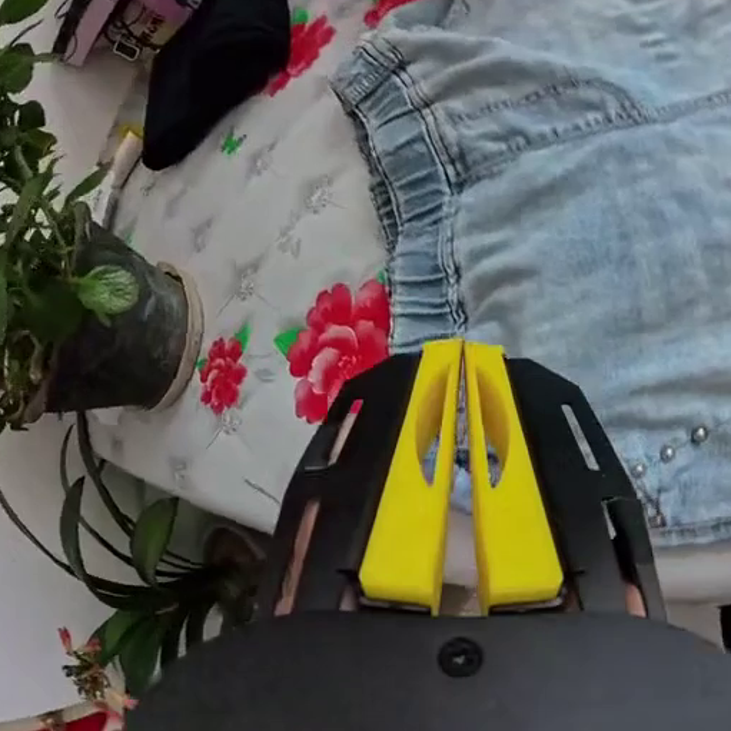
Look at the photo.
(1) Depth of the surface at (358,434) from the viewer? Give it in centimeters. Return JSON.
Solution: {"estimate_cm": 9.2}
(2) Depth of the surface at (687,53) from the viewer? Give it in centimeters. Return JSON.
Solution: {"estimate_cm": 17.9}
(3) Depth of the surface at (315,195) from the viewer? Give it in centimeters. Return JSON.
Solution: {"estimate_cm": 37.7}
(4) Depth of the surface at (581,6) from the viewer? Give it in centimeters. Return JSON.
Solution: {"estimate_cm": 23.2}
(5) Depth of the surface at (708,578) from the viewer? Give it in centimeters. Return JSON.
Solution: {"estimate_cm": 16.3}
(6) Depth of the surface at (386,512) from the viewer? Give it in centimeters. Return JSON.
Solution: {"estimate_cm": 7.5}
